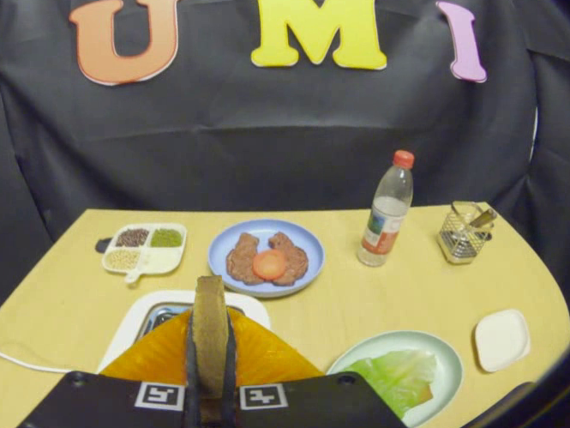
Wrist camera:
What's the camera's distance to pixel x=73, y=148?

In camera coordinates, pixel x=73, y=148 has a depth of 22.1 inches.

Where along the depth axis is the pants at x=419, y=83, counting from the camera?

I can't see the pants here.

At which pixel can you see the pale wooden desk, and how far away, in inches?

x=346, y=302, 17.0 inches

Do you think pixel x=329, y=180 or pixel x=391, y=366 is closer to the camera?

Of pixel x=329, y=180 and pixel x=391, y=366, the lower depth value goes to pixel x=391, y=366.

